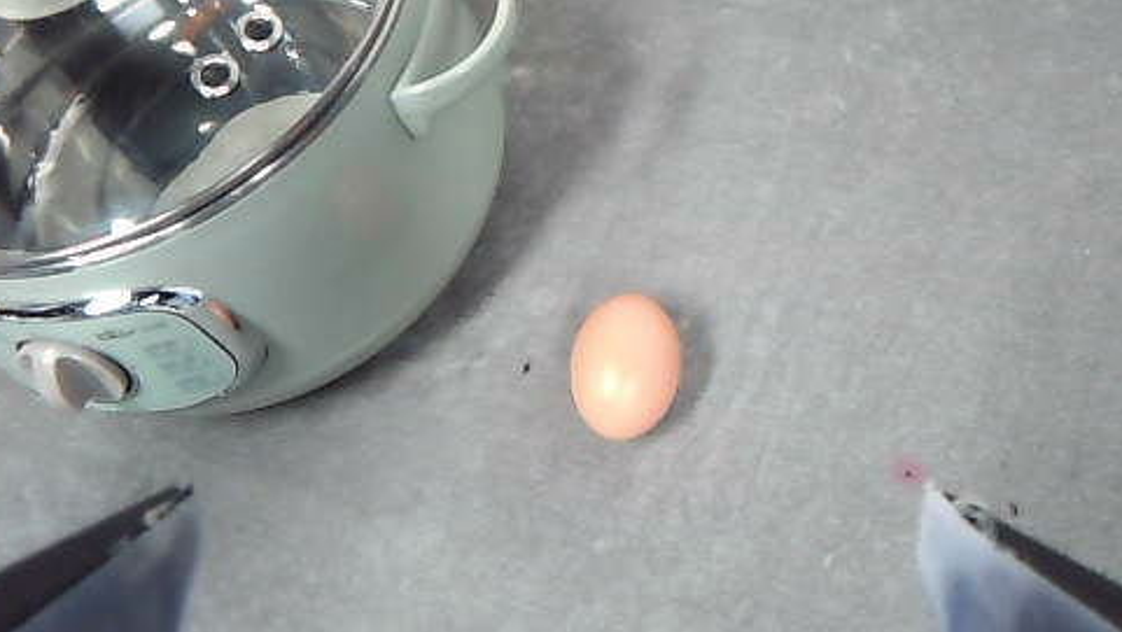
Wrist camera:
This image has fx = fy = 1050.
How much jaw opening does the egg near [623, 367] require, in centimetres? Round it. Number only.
4
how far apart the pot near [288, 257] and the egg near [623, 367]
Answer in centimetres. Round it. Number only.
13
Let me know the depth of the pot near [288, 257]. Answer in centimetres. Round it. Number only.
37
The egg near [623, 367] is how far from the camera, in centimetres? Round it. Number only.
39
